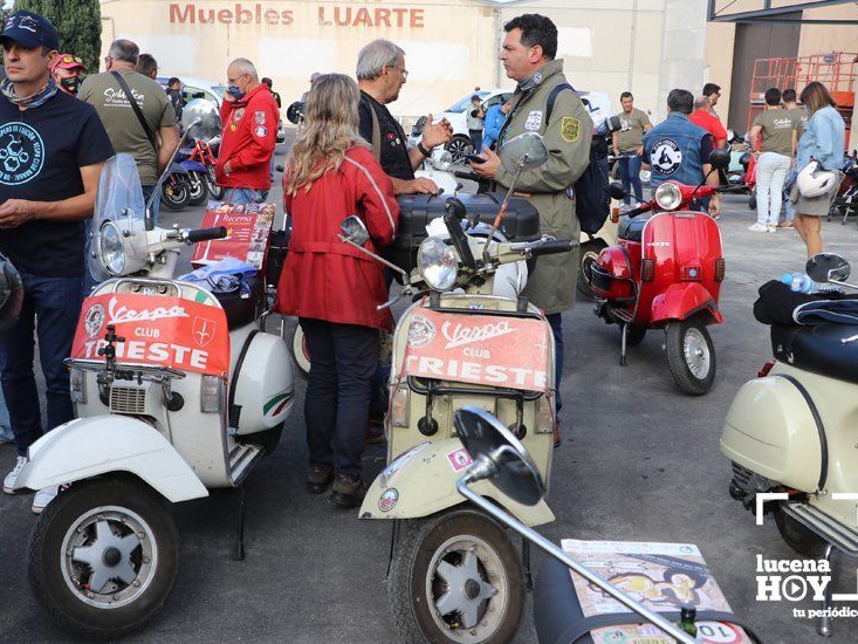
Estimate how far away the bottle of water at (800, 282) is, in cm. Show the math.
Edges: (780, 279), (820, 287)
Real size ≈ 15.4 cm
Size in the image = √((820 - 780)² + (287 - 279)²) = 41 px
Focal length ≈ 980 px
Depth = focal length · real size / size in the image = 980 · 15.4 / 41 = 368.1 cm
